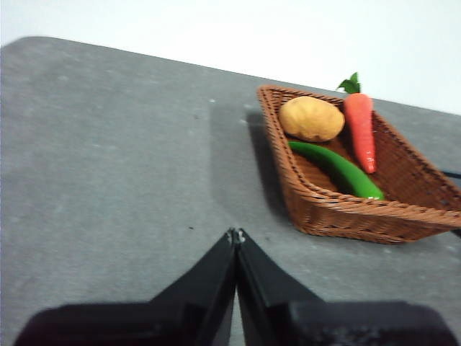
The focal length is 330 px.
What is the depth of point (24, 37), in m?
0.641
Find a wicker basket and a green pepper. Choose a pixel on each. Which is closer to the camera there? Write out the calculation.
Wicker basket: at (420, 208), depth ~ 29.4 cm
Green pepper: at (348, 176), depth ~ 36.7 cm
Depths: 29.4 < 36.7
Closer to the camera: wicker basket
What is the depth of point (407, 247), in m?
0.348
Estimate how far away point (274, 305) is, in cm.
7.2
